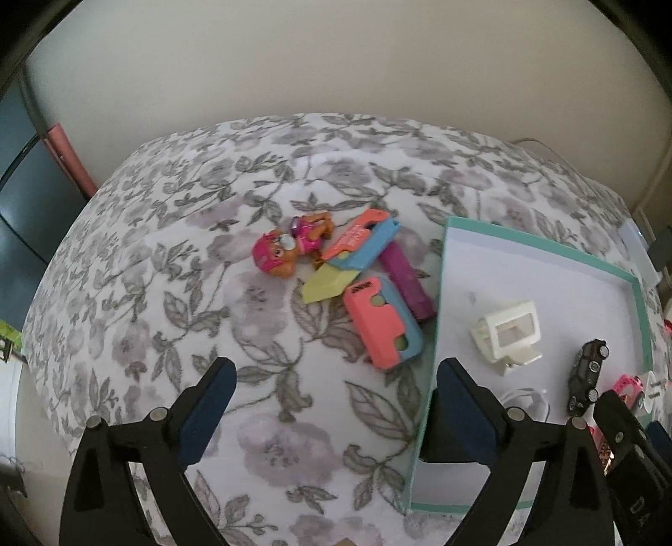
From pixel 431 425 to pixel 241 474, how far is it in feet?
0.483

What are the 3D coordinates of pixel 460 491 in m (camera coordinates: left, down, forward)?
(-0.092, 0.148, 0.129)

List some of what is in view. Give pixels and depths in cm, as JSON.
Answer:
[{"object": "coral-blue toy", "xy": [384, 324], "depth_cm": 18.4}, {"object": "box", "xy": [545, 256], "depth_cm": 20.0}]

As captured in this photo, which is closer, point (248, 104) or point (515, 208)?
point (515, 208)

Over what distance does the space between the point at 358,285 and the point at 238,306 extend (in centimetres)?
11.1

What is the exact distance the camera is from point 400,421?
16.6 centimetres

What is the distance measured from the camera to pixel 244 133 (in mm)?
407

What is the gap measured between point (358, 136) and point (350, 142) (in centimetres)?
2.3

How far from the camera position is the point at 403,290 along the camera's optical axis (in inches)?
8.15

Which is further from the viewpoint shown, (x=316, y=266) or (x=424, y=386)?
(x=316, y=266)

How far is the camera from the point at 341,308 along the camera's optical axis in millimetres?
214

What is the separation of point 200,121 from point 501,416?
744 millimetres

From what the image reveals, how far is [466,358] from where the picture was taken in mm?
178

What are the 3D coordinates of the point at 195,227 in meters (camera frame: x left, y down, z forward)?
(0.172, -0.076, 0.280)

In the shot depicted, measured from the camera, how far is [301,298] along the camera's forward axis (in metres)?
0.223

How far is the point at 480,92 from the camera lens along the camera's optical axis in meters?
0.288

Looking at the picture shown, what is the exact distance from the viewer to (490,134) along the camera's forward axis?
0.345m

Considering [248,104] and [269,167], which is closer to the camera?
[269,167]
